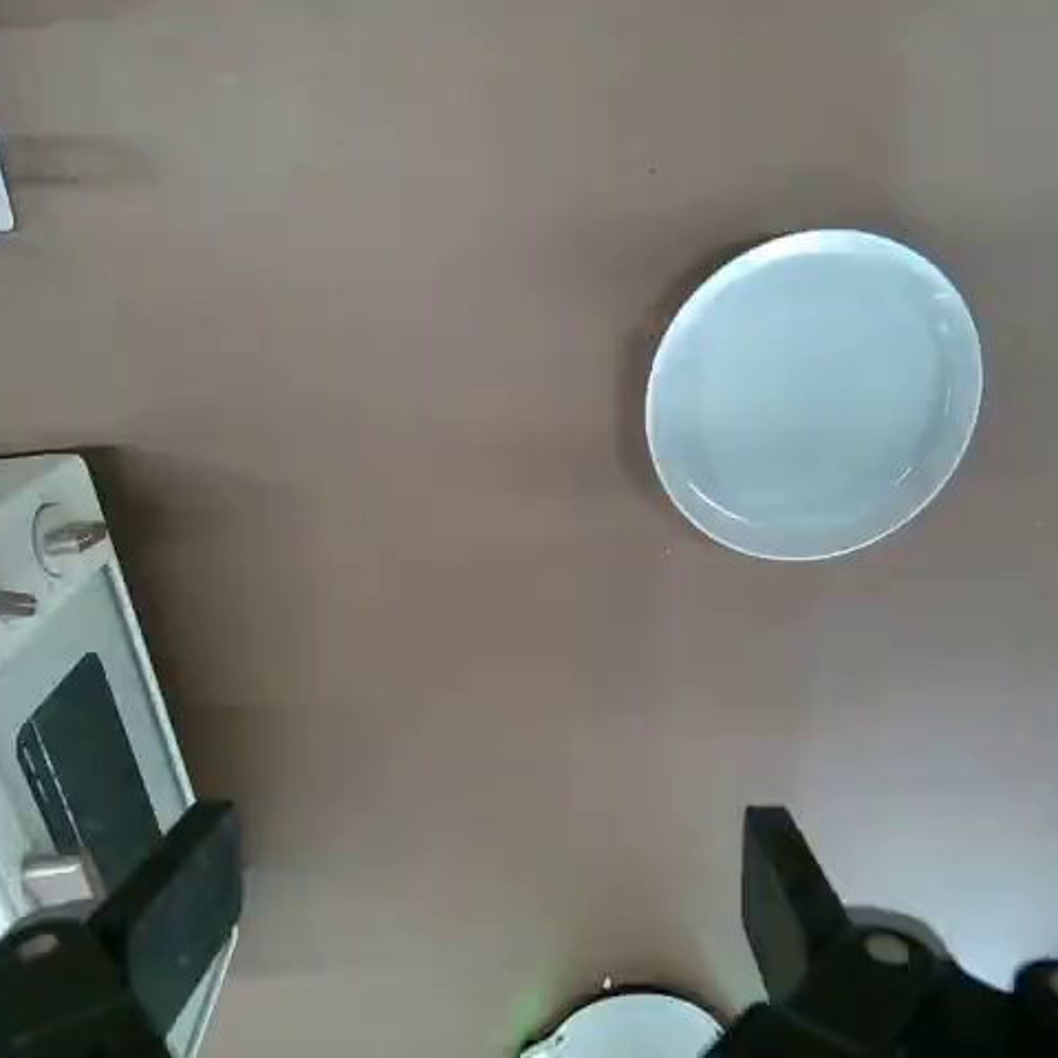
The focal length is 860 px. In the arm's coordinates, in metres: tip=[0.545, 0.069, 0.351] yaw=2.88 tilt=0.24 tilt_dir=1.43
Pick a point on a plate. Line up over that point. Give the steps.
Plate: pixel (814, 391)
Spot straight below the gripper: (517, 406)
Gap right in the picture ~ 0.167 m
Gap up in the picture ~ 0.009 m
Picture right, in the arm's axes = (cos(yaw), sin(yaw)) = (cos(2.88), sin(2.88)) = (-0.966, 0.259)
Picture up, in the arm's axes = (-sin(yaw), cos(yaw)) = (-0.259, -0.966)
Move = gap right * picture right + gap up * picture up = 0.167 * (-0.966, 0.259) + 0.009 * (-0.259, -0.966) = (-0.164, 0.035) m
Goal = tip + move = (0.545, 0.069) + (-0.164, 0.035) = (0.381, 0.104) m
Distance to move = sqrt((-0.164)**2 + 0.035**2) = 0.168 m
Lined up before moving (within 0.02 m)? 0.168 >= 0.02, so no
